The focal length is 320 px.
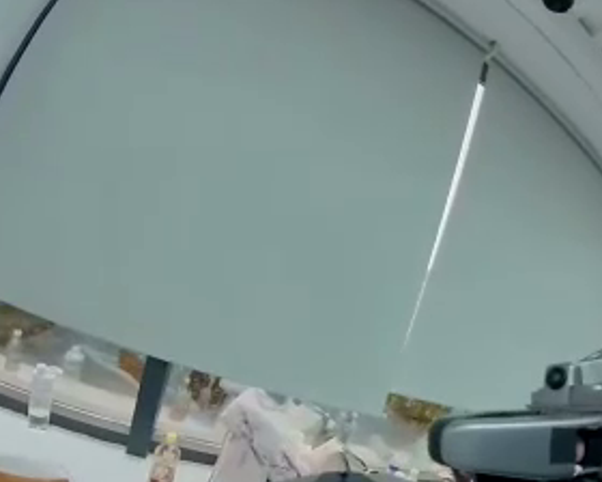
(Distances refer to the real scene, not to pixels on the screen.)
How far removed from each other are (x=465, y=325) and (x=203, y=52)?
1.517 meters

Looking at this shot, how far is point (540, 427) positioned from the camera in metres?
0.107

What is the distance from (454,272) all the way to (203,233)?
100.0cm

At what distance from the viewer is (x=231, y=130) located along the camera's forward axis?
1157mm

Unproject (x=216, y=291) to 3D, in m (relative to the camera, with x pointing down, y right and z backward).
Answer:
(0.163, -0.287, -1.077)

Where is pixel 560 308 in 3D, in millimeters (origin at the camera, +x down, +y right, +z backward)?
(311, 1404, -1410)

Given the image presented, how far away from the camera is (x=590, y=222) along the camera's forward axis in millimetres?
1535

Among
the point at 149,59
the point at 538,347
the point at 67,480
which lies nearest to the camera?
the point at 67,480

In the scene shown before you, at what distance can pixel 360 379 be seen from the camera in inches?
44.05

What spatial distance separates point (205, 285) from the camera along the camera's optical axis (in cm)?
107.4

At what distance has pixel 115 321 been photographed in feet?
3.311

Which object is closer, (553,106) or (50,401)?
(50,401)

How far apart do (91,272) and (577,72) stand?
2.404 meters

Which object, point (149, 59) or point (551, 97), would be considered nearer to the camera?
point (149, 59)

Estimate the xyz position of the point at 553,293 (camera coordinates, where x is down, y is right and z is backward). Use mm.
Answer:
(226, 1337, -1407)

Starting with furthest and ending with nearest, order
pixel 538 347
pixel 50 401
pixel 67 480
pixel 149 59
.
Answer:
pixel 538 347, pixel 149 59, pixel 50 401, pixel 67 480

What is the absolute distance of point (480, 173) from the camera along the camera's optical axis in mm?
1365

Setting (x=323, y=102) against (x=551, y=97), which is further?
(x=551, y=97)

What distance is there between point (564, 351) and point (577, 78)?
5.062 feet

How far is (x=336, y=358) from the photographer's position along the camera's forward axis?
1.114m

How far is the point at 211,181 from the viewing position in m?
1.122

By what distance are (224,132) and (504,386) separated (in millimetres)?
1651

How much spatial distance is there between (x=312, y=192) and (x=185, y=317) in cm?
61.2
